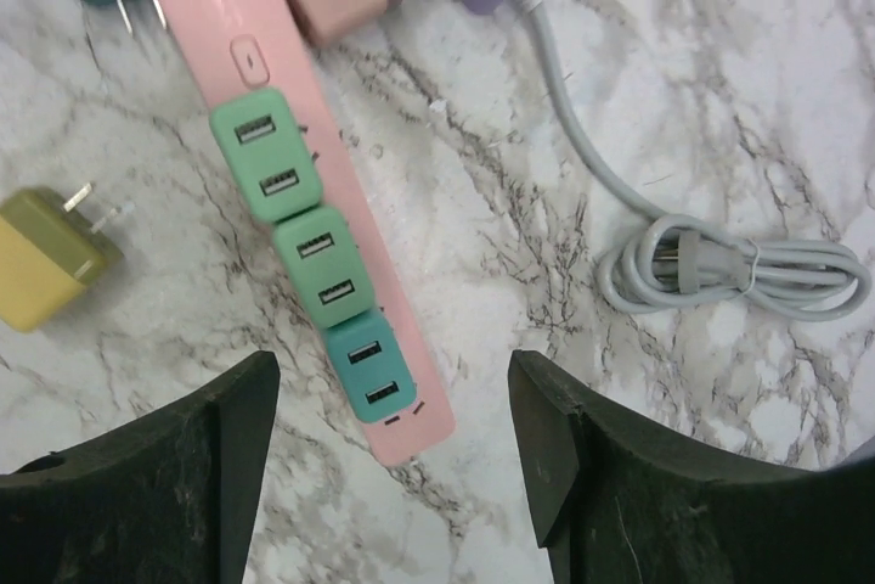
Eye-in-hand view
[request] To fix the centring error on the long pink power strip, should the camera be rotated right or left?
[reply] left
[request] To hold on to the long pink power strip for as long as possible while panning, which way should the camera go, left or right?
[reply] left
